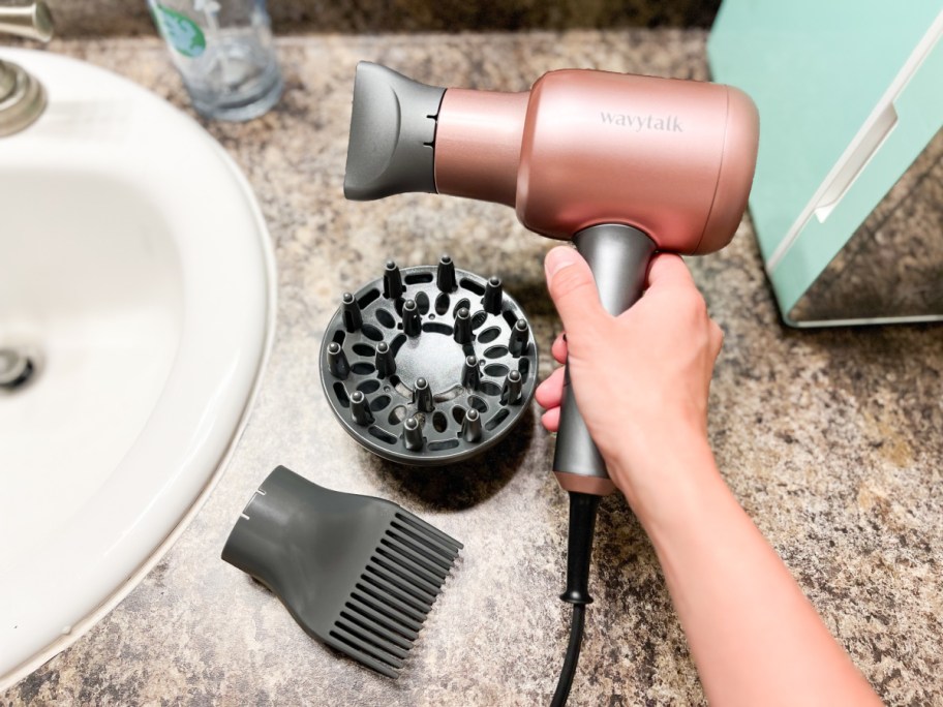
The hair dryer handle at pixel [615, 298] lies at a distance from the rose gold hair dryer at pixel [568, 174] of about 2.8 in.
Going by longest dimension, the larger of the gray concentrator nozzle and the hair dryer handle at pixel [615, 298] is the hair dryer handle.
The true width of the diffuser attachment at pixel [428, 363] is 4.8 in.
